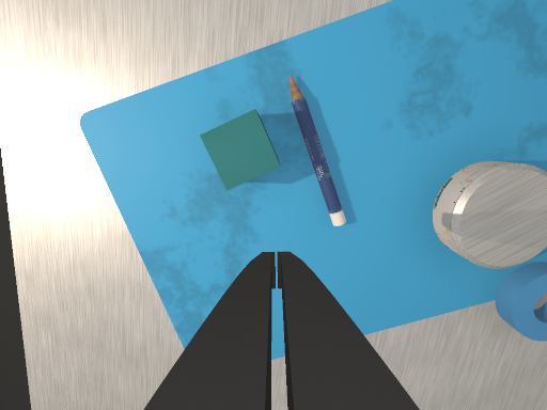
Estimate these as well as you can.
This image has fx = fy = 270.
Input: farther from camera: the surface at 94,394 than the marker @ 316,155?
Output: Yes
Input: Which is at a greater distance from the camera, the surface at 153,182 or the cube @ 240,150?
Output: The surface at 153,182
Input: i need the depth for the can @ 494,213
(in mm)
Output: 207 mm
